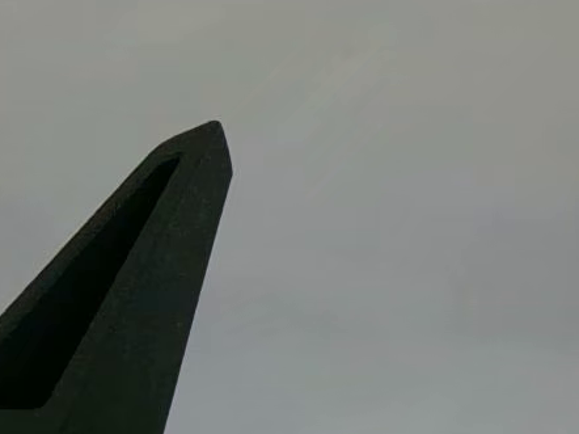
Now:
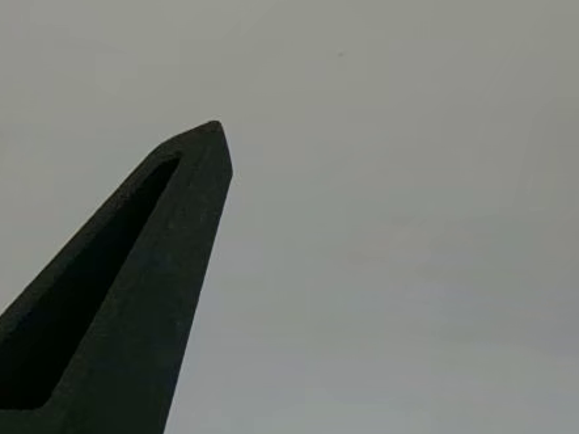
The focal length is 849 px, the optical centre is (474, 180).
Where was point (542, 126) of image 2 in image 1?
[547, 124]
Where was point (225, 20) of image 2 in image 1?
[230, 13]
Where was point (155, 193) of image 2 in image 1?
on the gripper
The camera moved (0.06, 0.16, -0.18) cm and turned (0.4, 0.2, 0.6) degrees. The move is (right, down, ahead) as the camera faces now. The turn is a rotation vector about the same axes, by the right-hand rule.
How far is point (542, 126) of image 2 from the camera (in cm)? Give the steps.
In image 1: (547, 124)
Lens distortion: small
With the camera's turn undone = (547, 124) rotated by (-0.4, -0.2, -0.6) degrees = (543, 129)
Parallax in y = 129 - 126 = 3 px, too small to triangulate
Depth: about 43.2 cm
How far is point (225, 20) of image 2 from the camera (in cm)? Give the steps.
In image 1: (230, 13)
Lens distortion: small
With the camera's turn undone = (230, 13) rotated by (-0.4, -0.2, -0.6) degrees = (225, 22)
Parallax in y = 22 - 20 = 2 px, too small to triangulate
Depth: about 51.9 cm
